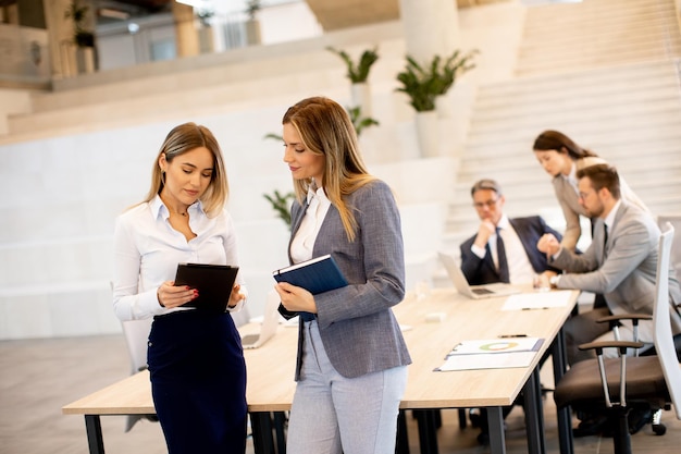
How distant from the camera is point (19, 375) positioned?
827 centimetres

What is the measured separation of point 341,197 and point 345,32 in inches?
579

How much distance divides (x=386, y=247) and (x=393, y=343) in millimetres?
282

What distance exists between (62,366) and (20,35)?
37.1ft

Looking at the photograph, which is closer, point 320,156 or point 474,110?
point 320,156

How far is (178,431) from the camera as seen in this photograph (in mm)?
2812

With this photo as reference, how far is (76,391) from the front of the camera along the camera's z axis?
7.29 metres

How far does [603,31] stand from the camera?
14.9 m

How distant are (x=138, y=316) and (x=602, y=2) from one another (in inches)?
573

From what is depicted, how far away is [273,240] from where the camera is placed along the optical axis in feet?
32.9

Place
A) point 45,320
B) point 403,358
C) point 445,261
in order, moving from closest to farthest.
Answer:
1. point 403,358
2. point 445,261
3. point 45,320

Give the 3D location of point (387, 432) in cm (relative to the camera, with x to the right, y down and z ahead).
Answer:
(14, 59, 257)

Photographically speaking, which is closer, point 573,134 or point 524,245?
point 524,245

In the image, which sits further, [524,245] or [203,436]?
[524,245]

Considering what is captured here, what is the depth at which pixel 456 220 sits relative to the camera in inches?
393

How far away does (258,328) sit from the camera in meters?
4.75

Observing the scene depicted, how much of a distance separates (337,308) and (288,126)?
1.75 feet

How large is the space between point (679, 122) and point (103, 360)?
708 centimetres

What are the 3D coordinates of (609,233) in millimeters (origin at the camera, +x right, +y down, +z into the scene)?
(1422, 34, 4727)

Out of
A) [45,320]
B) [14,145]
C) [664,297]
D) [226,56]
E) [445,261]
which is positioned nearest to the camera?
[664,297]

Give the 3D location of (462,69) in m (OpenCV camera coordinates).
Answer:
(1.60, -2.06, 11.68)

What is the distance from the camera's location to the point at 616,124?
10859 mm

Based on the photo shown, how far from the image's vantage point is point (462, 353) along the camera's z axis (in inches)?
140
